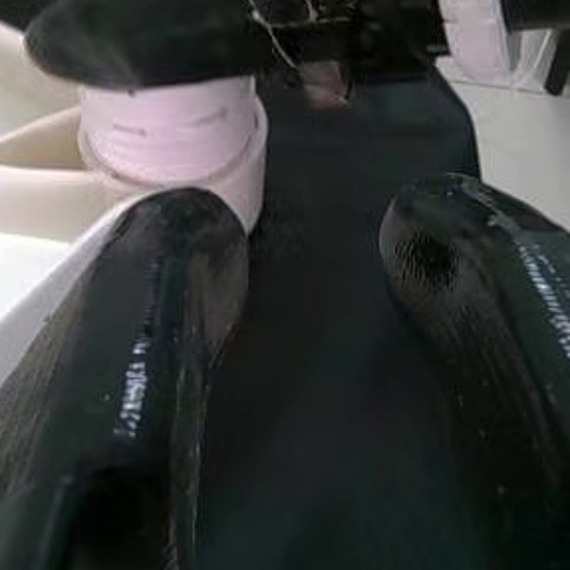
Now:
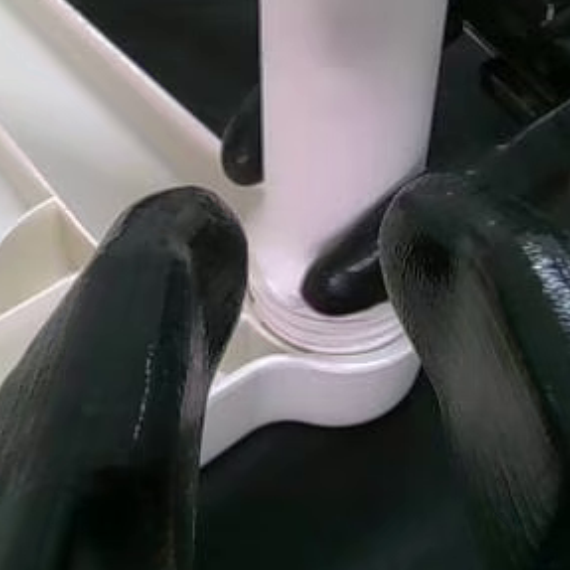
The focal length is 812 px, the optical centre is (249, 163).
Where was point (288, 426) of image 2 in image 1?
hidden
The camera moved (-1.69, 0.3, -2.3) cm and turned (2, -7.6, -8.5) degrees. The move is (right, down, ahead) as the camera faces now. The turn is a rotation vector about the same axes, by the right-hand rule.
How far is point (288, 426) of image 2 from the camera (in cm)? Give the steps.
Match in image 1: hidden, so can't triangulate
Depth: about 21.3 cm
